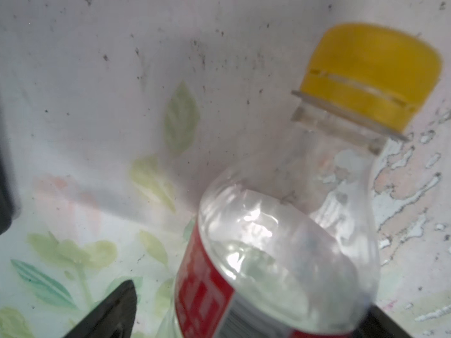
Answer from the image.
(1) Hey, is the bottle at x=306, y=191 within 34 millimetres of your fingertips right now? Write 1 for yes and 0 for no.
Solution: 0
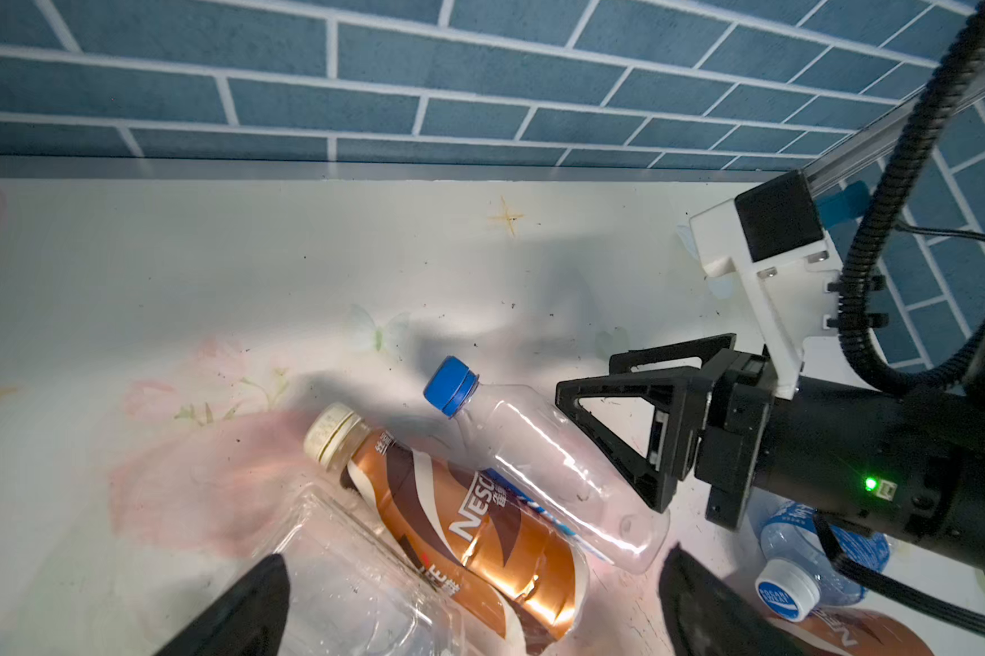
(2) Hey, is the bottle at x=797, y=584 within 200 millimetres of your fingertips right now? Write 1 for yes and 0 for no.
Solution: 0
